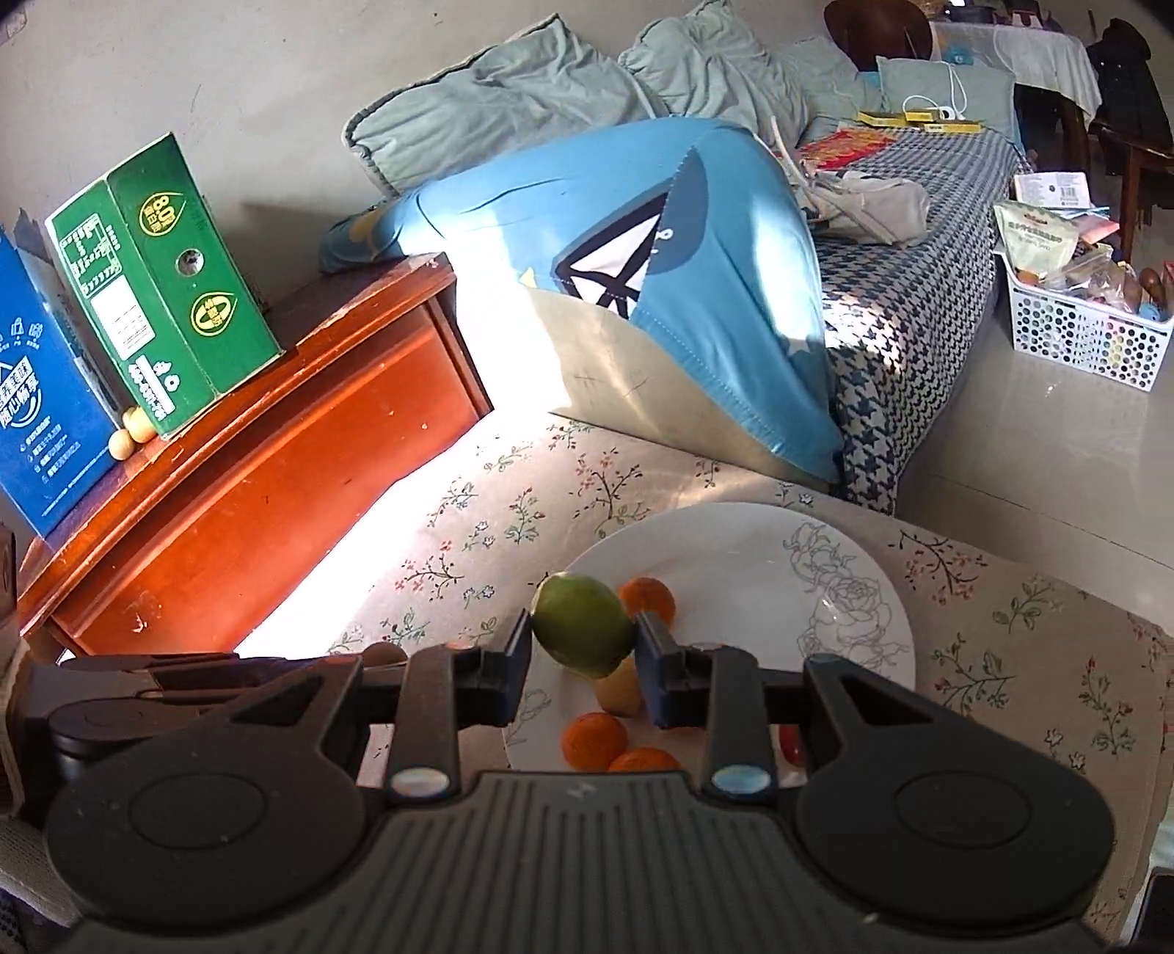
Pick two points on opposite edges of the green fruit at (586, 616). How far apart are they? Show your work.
Actual size ≈ 2.3 cm
Edge pixels: (549, 654), (612, 591)
Size in pixels = √((612 − 549)² + (654 − 591)²) = 89 px
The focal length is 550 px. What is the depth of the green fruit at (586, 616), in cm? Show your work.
Distance = focal length × actual size / size in pixels = 550 × 2.3 / 89 = 14.2 cm
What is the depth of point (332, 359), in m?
0.389
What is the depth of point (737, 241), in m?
0.246
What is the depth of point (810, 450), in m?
0.318
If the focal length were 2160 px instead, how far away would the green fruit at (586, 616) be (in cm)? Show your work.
Distance = focal length × actual size / size in pixels = 2160 × 2.3 / 89 = 55.8 cm
